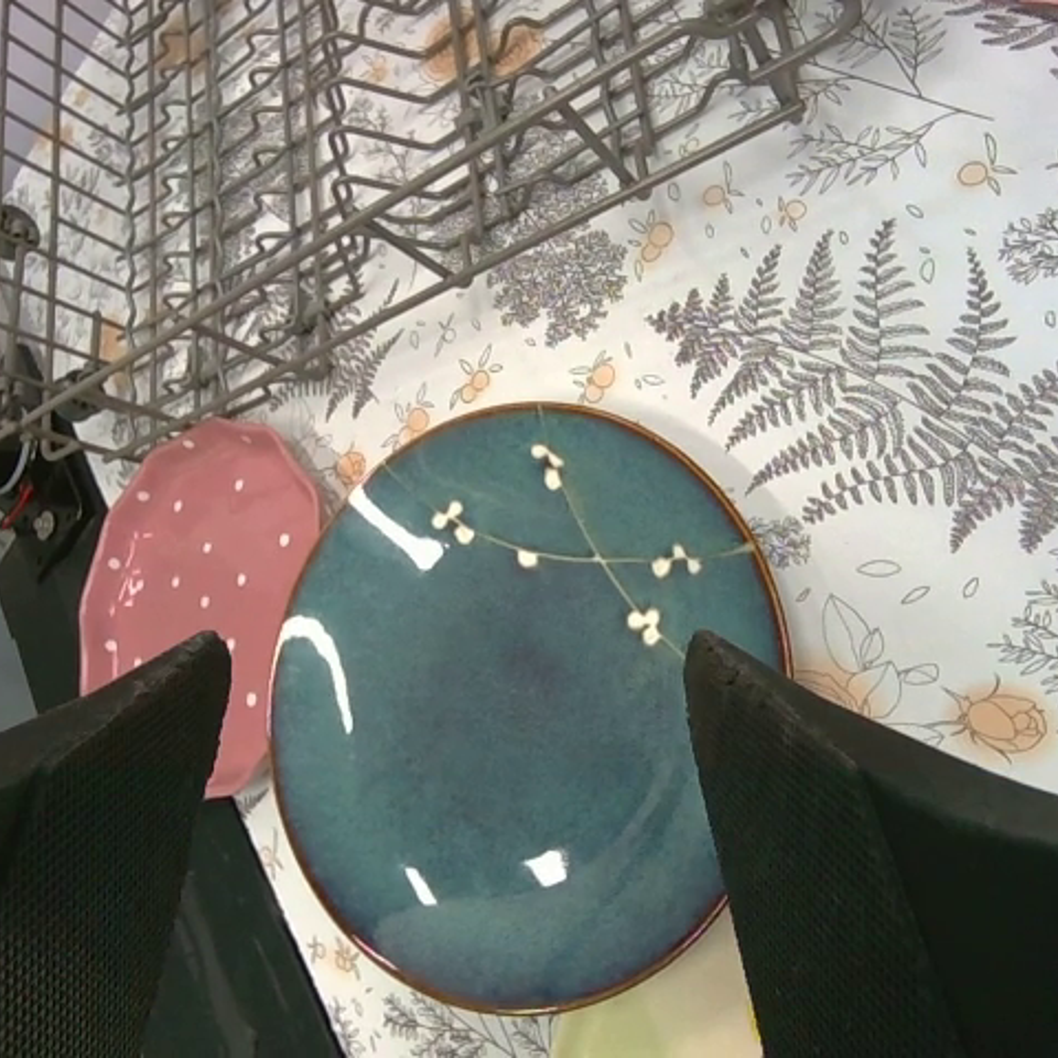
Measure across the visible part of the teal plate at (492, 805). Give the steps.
Actual span: about 21.0 cm
Edges: (440, 997), (597, 414)
Apparent span = sqrt((597 - 440)^2 + (997 - 414)^2) = 604 px
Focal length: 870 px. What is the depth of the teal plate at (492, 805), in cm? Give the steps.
Depth = focal length * actual span / apparent span = 870 * 21.0 / 604 = 30.2 cm
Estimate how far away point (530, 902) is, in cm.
29.8
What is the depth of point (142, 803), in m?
0.110
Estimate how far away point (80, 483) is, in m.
0.567
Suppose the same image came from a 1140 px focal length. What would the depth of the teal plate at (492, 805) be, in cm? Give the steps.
Depth = focal length * actual span / apparent span = 1140 * 21.0 / 604 = 39.6 cm
